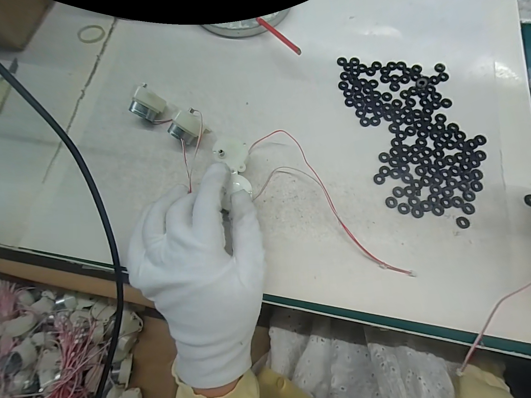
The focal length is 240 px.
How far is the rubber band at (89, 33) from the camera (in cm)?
29.3
